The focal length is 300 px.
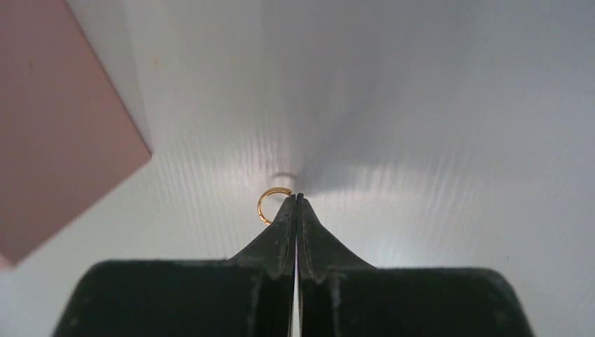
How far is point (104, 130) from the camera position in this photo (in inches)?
5.14

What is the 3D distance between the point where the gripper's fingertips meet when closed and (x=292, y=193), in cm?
0.7

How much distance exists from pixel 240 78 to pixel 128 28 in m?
0.05

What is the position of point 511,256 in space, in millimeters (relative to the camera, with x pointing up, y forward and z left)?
(-45, 154, -108)

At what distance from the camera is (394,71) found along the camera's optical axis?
0.393 ft

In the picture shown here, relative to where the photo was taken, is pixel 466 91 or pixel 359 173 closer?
pixel 466 91

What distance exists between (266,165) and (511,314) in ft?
0.41

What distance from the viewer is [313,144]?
14.0 cm

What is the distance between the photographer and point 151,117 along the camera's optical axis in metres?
0.14

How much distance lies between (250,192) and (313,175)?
0.117 feet

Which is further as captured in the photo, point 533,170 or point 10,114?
point 533,170

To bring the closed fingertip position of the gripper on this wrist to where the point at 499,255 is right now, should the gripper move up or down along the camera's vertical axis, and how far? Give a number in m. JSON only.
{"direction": "down", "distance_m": 0.028}

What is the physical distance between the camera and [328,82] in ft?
0.41

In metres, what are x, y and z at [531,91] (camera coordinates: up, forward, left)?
(0.030, 0.116, -0.090)

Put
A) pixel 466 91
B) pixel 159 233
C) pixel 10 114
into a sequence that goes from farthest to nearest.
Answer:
pixel 159 233 → pixel 466 91 → pixel 10 114

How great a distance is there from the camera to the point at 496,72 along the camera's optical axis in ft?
0.38

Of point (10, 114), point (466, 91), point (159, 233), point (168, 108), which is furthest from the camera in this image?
point (159, 233)

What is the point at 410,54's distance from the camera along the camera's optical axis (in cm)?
11.6

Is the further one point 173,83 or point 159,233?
point 159,233

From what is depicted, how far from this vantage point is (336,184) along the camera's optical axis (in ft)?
0.49

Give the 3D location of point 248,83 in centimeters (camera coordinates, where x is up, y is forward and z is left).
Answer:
(3.7, 13.1, 2.2)

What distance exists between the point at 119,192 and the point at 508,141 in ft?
0.65

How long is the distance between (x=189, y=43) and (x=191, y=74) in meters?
0.01

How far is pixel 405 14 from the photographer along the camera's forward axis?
110 mm

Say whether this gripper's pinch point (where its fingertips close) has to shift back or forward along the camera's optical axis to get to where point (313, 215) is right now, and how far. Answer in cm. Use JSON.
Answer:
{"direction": "back", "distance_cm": 3.4}

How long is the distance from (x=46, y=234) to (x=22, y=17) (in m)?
0.08

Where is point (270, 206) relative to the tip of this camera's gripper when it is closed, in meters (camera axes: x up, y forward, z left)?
(-0.003, 0.010, 0.014)
